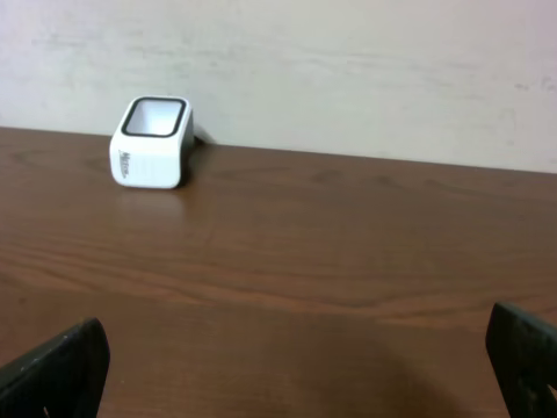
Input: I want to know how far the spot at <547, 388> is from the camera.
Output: 2.9in
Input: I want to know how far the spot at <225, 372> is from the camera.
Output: 10.7in
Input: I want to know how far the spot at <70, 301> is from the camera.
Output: 12.7in
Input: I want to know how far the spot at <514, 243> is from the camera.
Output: 16.8in
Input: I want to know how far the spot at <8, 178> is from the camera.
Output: 19.6in
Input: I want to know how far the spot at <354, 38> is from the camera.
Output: 20.6in
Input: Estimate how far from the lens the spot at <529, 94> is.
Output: 21.1in
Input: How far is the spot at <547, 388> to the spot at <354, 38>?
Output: 20.9in
